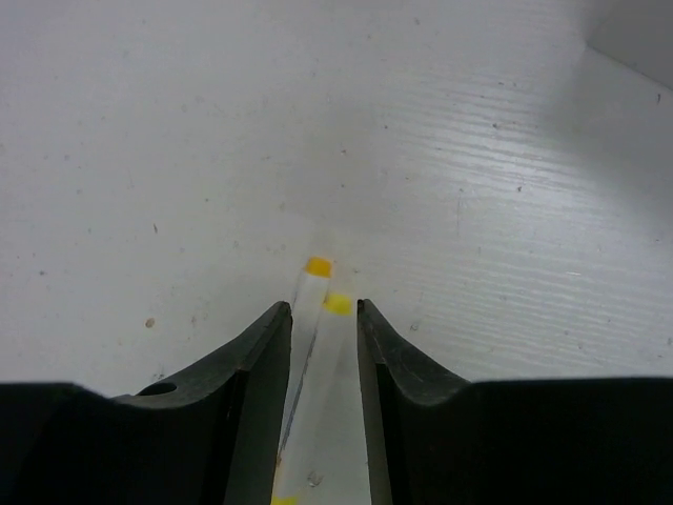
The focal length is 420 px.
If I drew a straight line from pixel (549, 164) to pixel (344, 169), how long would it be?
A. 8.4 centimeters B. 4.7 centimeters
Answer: A.
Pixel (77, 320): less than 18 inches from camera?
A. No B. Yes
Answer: B.
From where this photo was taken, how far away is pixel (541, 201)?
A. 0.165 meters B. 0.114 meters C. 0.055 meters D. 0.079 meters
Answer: A.
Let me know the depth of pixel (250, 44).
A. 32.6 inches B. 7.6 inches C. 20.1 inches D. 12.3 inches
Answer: B.
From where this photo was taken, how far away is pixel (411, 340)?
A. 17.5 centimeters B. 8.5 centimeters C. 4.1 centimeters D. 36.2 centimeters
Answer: A.
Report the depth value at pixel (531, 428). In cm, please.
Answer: 3.1 centimeters
